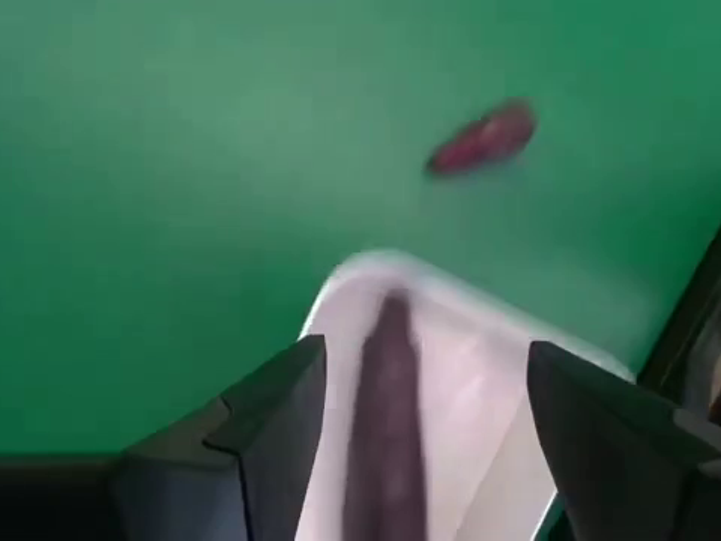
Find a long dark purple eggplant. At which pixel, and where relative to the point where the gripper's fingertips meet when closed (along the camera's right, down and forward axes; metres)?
(385,406), offset (-0.003, 0.054, 0.149)

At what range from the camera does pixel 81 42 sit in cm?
24.0

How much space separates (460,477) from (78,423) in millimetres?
203

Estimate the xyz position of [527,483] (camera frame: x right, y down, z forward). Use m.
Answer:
(0.085, 0.107, 0.237)

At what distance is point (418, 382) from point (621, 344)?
12.0cm

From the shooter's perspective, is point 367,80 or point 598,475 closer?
point 598,475

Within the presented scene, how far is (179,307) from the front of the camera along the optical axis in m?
0.25

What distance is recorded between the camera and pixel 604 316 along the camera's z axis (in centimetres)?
26.6

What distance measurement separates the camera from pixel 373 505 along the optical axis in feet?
0.85

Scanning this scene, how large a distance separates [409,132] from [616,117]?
0.12m

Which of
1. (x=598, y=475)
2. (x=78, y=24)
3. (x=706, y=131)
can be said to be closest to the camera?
(x=598, y=475)

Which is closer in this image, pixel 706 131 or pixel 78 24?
pixel 78 24

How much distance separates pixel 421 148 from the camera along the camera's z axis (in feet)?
0.83

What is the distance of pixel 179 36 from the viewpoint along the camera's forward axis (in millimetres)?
242

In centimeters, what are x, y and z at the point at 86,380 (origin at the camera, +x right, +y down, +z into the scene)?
(-13.9, 5.6, 25.2)

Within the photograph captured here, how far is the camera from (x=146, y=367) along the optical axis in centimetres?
25.4

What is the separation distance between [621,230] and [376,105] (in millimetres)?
153

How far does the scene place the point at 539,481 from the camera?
230mm
